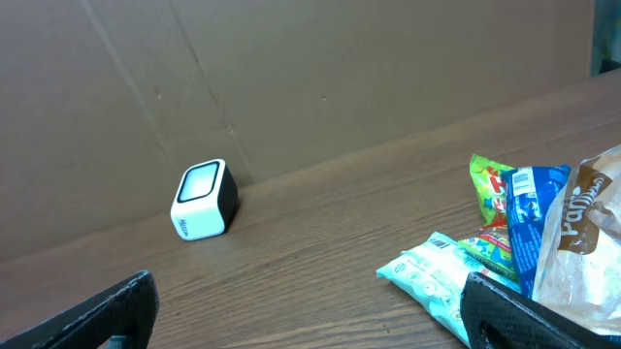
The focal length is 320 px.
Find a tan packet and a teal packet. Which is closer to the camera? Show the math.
Tan packet: pixel (576, 290), depth ≈ 15.8 cm
Teal packet: pixel (430, 270), depth ≈ 27.0 cm
Compare the depths: 15.8 < 27.0
Closer: tan packet
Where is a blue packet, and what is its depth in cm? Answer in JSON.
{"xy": [536, 182], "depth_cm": 27.8}
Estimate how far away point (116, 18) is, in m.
0.54
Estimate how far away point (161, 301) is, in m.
0.41
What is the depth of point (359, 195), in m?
0.48
